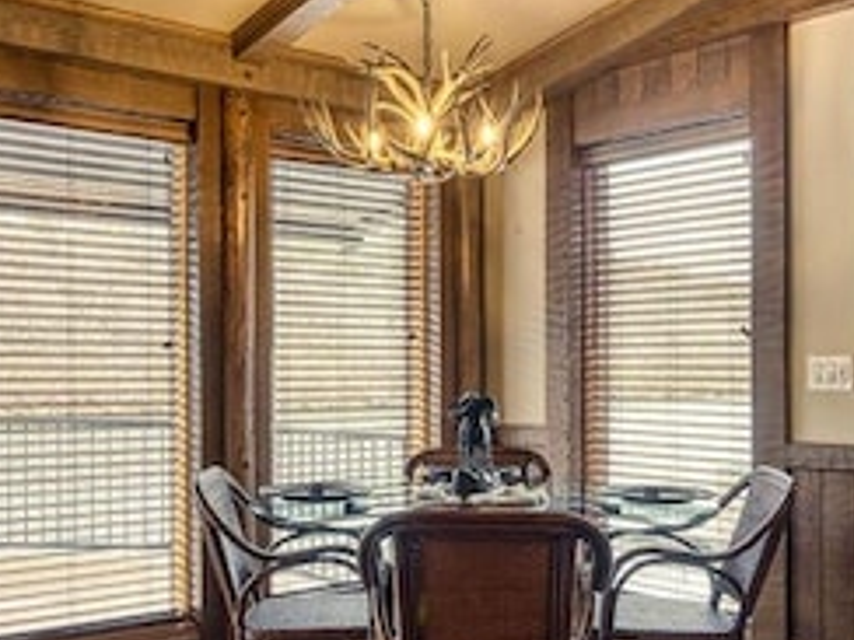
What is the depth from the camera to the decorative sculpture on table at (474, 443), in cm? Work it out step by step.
Edge pixels: (474, 392), (474, 493)
Physical size parallel to the image plane ≈ 32.8 cm
Size in the image = 493 - 392 = 101 px
Focal length ≈ 1100 px
Distance from the camera = focal length * physical size / size in the image = 1100 * 32.8 / 101 = 357.2 cm
